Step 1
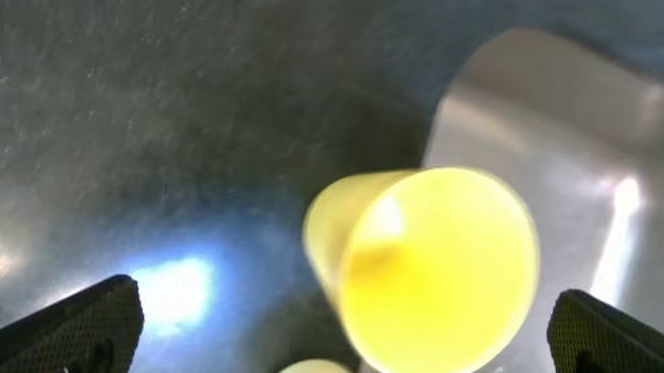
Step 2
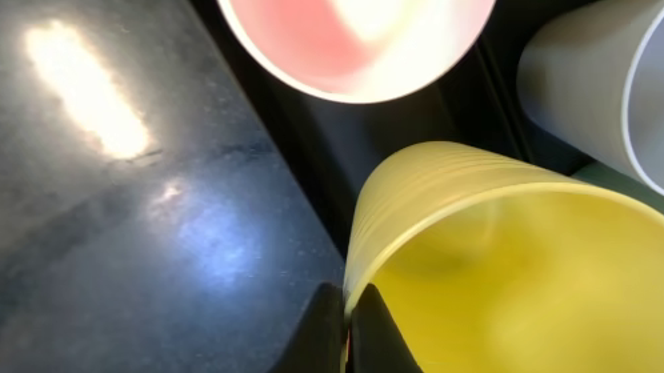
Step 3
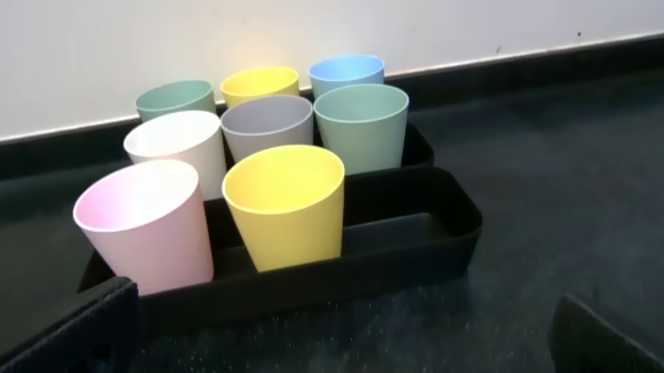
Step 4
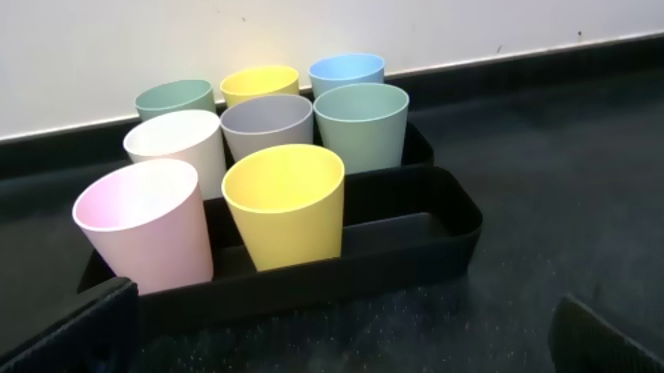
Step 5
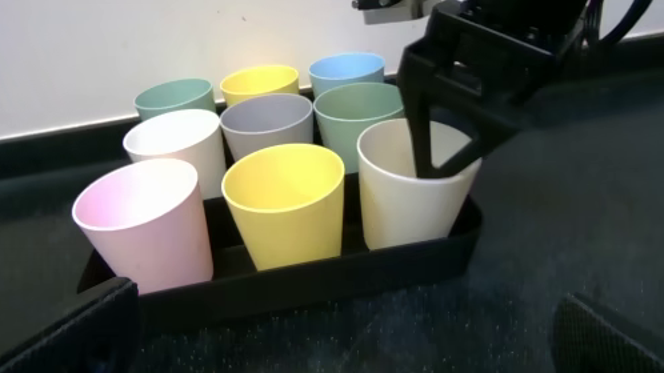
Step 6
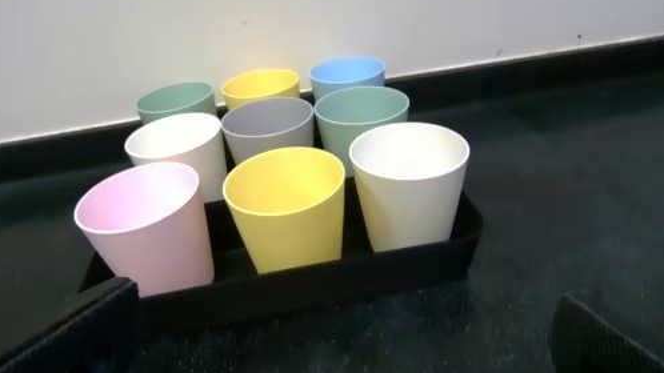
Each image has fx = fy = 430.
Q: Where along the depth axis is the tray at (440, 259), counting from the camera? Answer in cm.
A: Roughly 29.2 centimeters
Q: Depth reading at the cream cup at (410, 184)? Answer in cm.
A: Roughly 26.9 centimeters
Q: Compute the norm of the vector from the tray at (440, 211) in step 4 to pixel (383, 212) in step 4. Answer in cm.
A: Roughly 4.7 centimeters
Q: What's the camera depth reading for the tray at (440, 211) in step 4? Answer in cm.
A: Roughly 35.4 centimeters
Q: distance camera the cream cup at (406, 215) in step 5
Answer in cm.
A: Roughly 27.6 centimeters
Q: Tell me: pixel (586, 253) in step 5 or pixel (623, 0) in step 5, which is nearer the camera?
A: Pixel (586, 253) in step 5
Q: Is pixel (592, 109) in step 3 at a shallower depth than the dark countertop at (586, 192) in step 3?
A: No
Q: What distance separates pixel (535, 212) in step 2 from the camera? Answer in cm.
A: Roughly 14.2 centimeters
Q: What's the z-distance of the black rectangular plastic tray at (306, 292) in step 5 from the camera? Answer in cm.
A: Roughly 28.6 centimeters
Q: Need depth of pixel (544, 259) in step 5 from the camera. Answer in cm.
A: Roughly 30.9 centimeters
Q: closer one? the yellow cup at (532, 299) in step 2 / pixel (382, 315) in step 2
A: Pixel (382, 315) in step 2
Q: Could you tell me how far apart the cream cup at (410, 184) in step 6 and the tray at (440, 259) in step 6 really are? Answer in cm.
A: Roughly 6.0 centimeters
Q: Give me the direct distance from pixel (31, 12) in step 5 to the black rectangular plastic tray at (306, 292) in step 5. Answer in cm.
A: Roughly 42.1 centimeters
